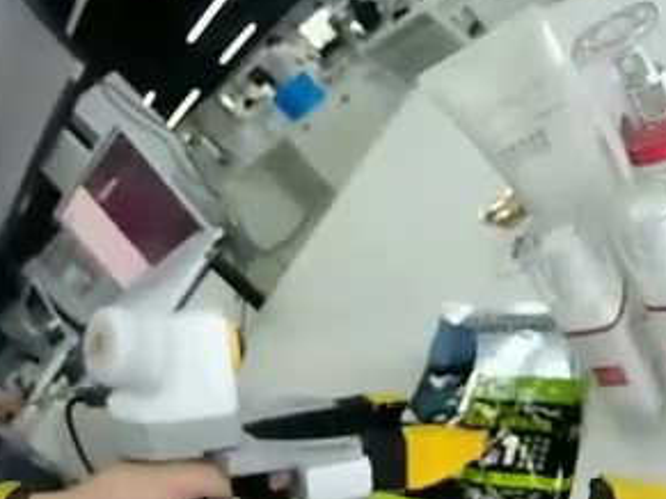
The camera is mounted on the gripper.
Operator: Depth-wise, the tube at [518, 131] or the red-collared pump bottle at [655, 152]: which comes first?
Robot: the red-collared pump bottle
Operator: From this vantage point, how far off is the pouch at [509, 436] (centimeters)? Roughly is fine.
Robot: 25 centimeters
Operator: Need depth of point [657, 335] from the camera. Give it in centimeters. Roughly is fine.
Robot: 16 centimeters
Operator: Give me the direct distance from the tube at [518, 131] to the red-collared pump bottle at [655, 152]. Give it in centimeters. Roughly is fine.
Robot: 6 centimeters
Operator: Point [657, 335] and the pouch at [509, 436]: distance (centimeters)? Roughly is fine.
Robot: 12 centimeters
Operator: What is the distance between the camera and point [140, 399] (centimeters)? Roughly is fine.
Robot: 20 centimeters
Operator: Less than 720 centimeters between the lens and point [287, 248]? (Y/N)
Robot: Y
